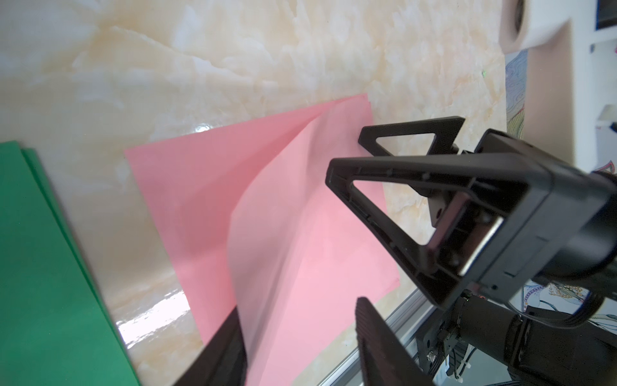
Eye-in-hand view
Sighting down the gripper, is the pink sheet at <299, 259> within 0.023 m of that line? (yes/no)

no

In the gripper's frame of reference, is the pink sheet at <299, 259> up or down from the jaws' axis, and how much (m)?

down 0.038 m

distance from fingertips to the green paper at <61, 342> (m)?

0.121 m

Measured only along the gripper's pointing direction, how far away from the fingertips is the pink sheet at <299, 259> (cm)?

6.8 cm

